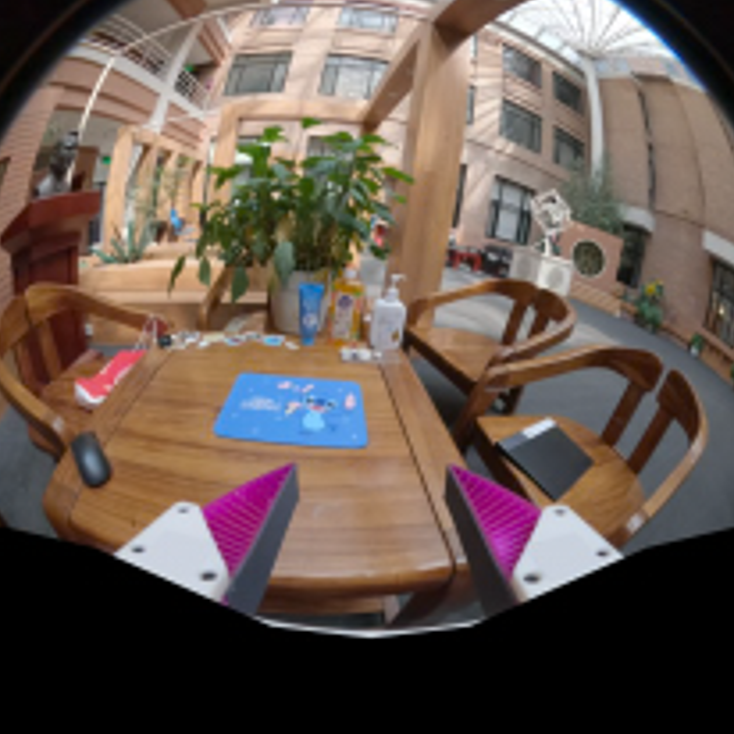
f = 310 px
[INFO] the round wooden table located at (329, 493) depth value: 0.40 m
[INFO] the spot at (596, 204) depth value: 5.53 m
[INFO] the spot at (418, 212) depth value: 1.67 m
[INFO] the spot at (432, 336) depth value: 1.45 m
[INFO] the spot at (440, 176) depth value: 1.57 m
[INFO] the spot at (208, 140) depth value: 5.61 m
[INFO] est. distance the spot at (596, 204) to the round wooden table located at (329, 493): 9.03 m
